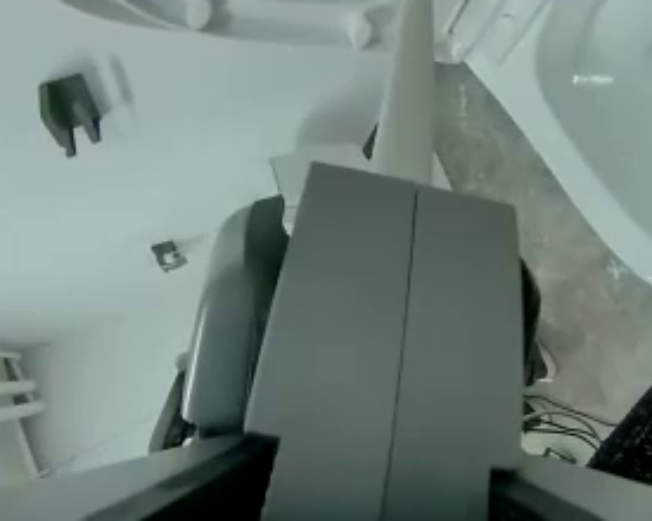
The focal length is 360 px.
What depth would a depth sensor at the camera report for the spot at pixel (465, 472)? (in centimeters) Just the number.
=> 7.4
Is the spot at pixel (406, 503) more than 5 cm from where the picture was taken? Write 1 for yes and 0 for no.
=> 1
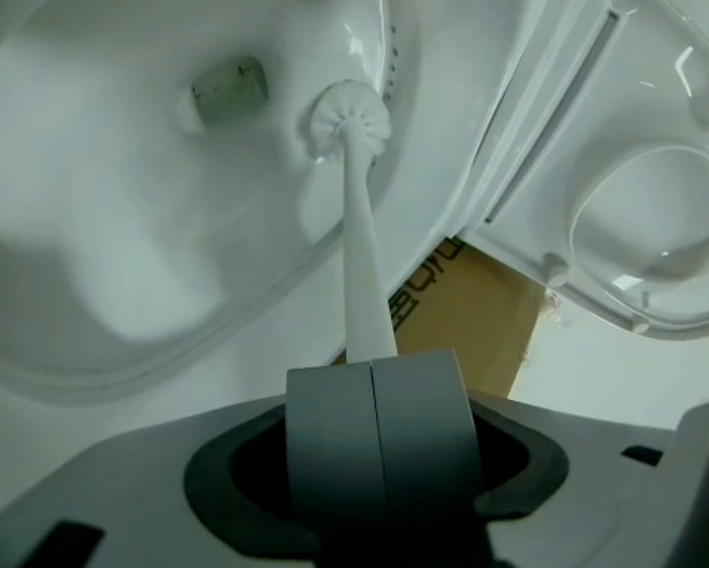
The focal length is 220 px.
What depth would a depth sensor at the camera report for the spot at pixel (437, 302)? (in centimeters) Just the number.
=> 33.6
Is the spot at pixel (494, 208) more than 10 cm from where the picture was taken? Write 1 for yes and 0 for no.
=> 1
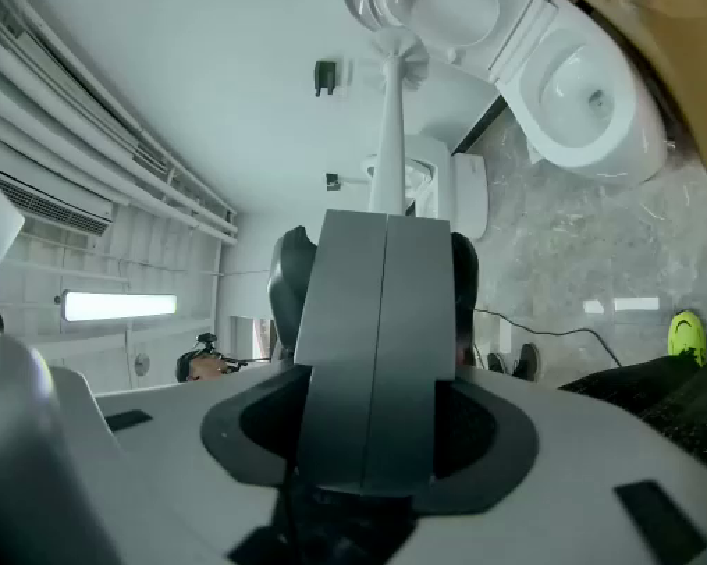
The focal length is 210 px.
What depth would a depth sensor at the camera report for the spot at pixel (427, 253)? (in centimeters) Just the number.
=> 9.5
Is the spot at pixel (412, 114) more than 200 cm from where the picture was taken? Write 1 for yes and 0 for no.
=> 0
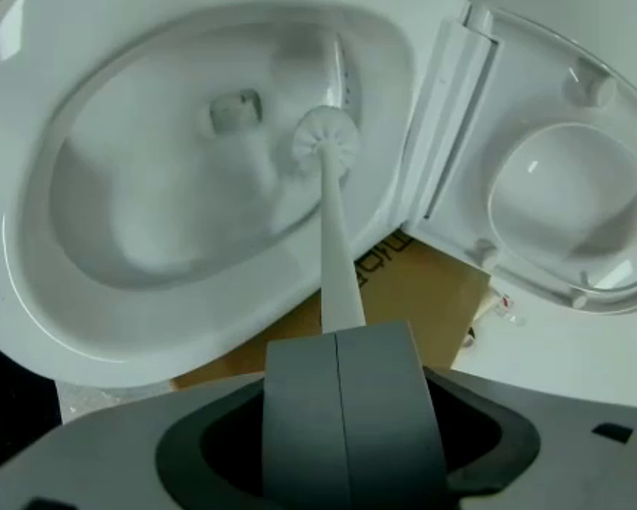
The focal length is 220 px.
What depth would a depth sensor at the camera report for the spot at pixel (186, 198)? (in centimeters) Just the number.
=> 30.6
Is the spot at pixel (376, 101) more than 55 cm from where the picture was taken? Write 1 for yes and 0 for no.
=> 0
